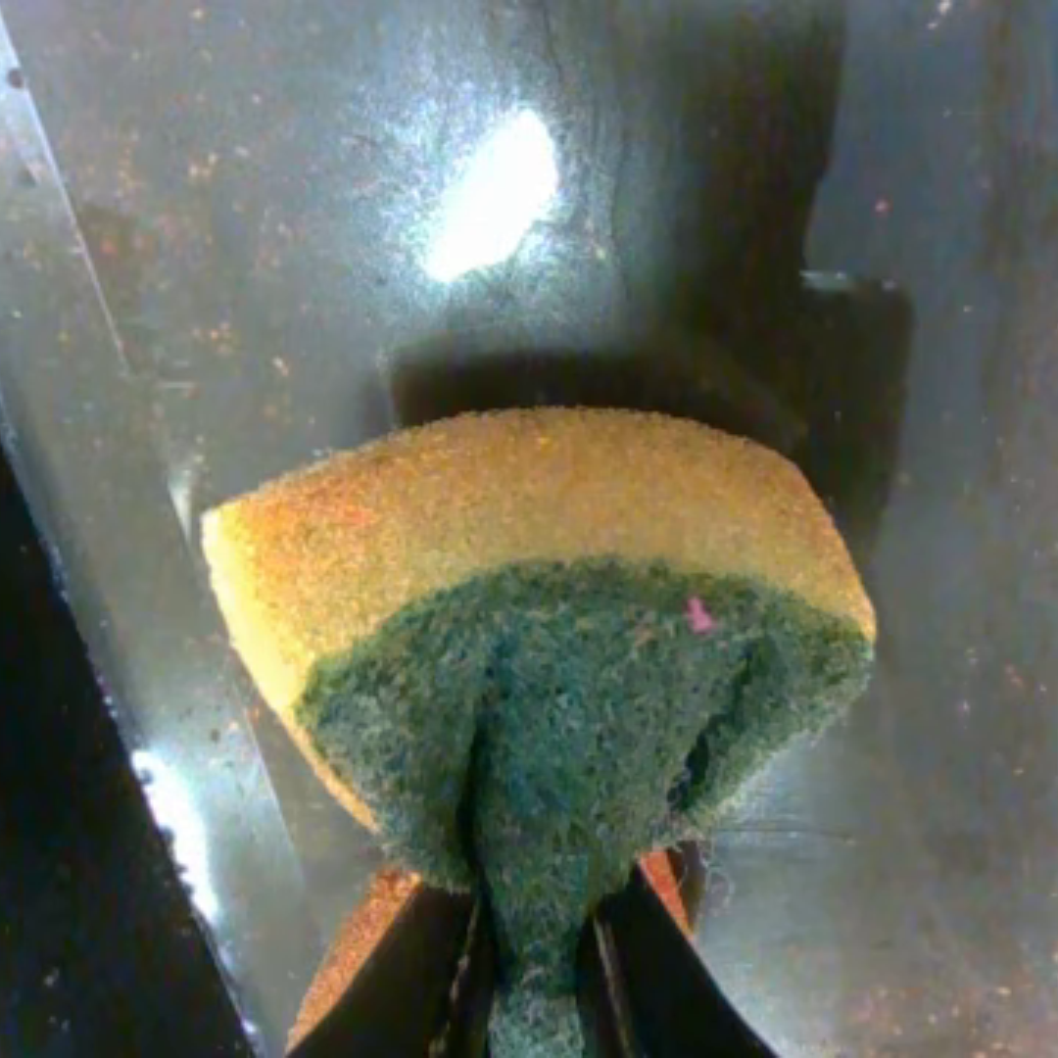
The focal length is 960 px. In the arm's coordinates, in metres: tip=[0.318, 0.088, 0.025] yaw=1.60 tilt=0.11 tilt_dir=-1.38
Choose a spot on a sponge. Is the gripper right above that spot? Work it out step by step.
Sponge: pixel (545, 601)
Spot straight below the gripper: (530, 875)
Error right in the image ≈ 0.002 m
Error up in the image ≈ 0.036 m
Image right, in the arm's axes = (cos(yaw), sin(yaw)) = (cos(1.60), sin(1.60)) = (-0.029, 1.000)
Image up, in the arm's axes = (-sin(yaw), cos(yaw)) = (-1.000, -0.029)
Move = error right × image right + error up × image up = 0.002 × (-0.029, 1.000) + 0.036 × (-1.000, -0.029) = (-0.036, 0.001) m
Goal = tip + move = (0.318, 0.088) + (-0.036, 0.001) = (0.282, 0.089) m
Length of the move = √((-0.036)² + 0.001²) = 0.036 m
Lined up (within 0.02 m)? 0.036 ≥ 0.02, so no
